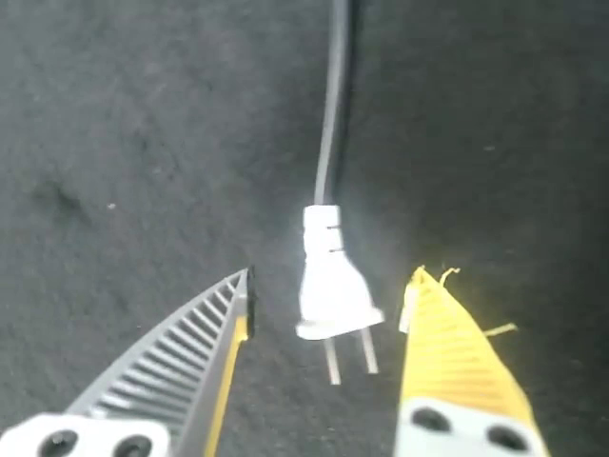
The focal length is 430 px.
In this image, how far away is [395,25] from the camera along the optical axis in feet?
0.381

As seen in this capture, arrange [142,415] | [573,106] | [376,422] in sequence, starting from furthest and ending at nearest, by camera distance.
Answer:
[376,422] > [573,106] > [142,415]

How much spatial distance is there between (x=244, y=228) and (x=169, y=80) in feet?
0.168

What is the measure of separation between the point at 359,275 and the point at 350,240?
0.037 feet

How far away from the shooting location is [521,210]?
12.0cm

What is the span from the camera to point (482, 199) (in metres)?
0.121

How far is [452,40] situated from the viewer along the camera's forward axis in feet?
0.375

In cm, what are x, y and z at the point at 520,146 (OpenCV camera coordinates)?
(6.1, -2.0, 11.7)

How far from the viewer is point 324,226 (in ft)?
0.424

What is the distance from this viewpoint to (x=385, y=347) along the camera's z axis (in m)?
0.136

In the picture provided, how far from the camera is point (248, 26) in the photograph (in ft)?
0.405

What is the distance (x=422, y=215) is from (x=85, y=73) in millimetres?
118

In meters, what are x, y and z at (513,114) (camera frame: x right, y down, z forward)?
(0.058, -0.028, 0.115)

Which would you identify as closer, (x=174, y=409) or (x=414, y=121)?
(x=174, y=409)

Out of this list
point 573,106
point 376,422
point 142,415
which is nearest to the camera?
point 142,415

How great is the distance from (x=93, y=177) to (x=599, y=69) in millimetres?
155

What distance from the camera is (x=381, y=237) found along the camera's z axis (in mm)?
128

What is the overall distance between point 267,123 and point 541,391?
0.114 metres

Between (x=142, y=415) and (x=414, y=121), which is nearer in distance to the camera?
(x=142, y=415)

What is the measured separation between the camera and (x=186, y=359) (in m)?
0.091

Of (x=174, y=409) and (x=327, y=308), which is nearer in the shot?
(x=174, y=409)

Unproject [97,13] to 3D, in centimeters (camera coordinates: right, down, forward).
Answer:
(-6.2, -6.6, 13.9)

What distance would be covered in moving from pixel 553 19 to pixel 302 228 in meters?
0.086
